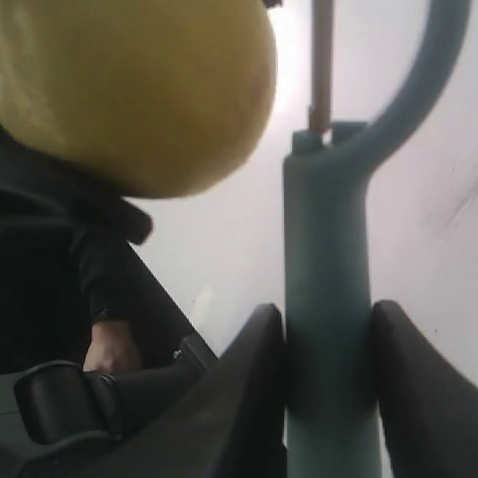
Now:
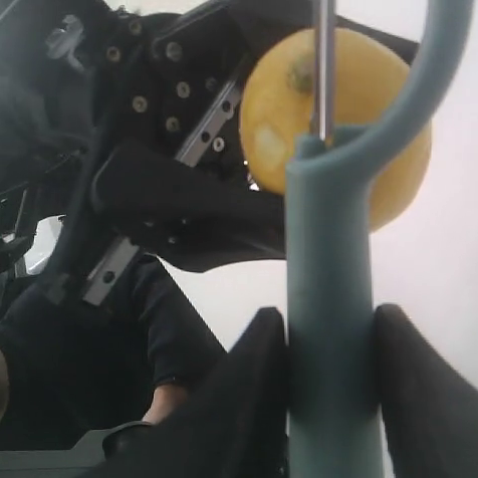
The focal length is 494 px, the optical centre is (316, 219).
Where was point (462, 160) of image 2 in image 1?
[391, 67]
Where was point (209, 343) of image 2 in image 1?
[141, 275]
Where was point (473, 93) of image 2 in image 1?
out of view
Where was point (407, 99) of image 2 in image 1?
moved
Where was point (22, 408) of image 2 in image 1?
out of view
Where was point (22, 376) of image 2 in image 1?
out of view
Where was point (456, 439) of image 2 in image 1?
on the gripper
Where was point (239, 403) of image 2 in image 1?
on the gripper
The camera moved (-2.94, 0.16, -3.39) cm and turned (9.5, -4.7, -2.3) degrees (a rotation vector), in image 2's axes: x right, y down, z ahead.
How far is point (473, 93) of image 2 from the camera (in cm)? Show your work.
In image 1: out of view, so can't triangulate
Estimated depth ≈ 40.4 cm
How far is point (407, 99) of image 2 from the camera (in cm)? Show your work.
In image 1: it moved, so can't triangulate
Estimated depth ≈ 10.2 cm
